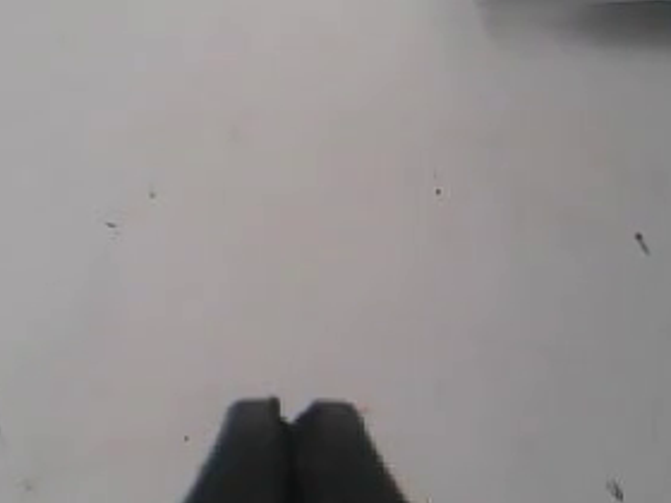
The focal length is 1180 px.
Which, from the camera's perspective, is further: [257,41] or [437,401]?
[257,41]

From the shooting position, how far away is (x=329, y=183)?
1.044ft

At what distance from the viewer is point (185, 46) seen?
0.36 m

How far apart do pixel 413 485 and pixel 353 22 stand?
0.17m

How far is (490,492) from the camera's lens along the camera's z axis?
0.25m

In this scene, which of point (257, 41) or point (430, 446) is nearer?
point (430, 446)

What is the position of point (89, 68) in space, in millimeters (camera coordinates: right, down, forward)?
(-75, -56, 354)

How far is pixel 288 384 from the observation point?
272mm

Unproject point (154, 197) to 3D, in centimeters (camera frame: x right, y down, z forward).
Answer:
(-4.9, -1.4, 31.4)

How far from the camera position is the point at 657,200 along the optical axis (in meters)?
0.31

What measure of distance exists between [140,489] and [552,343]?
0.10 m

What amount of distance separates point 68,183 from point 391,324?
0.10 meters

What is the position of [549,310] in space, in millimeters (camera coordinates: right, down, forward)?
(51, 14, 288)

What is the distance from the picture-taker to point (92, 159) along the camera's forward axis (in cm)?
32.5

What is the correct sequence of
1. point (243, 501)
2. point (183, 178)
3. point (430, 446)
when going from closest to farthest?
point (243, 501), point (430, 446), point (183, 178)

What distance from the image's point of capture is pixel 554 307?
0.948 ft

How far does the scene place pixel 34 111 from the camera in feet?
1.11

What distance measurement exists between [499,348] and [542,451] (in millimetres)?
29

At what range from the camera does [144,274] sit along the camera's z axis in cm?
29.5

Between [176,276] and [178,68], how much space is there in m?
0.09

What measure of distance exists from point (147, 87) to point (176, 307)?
3.48 inches

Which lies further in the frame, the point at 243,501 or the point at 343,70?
the point at 343,70

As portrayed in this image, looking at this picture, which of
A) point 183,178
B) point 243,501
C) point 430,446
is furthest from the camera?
point 183,178
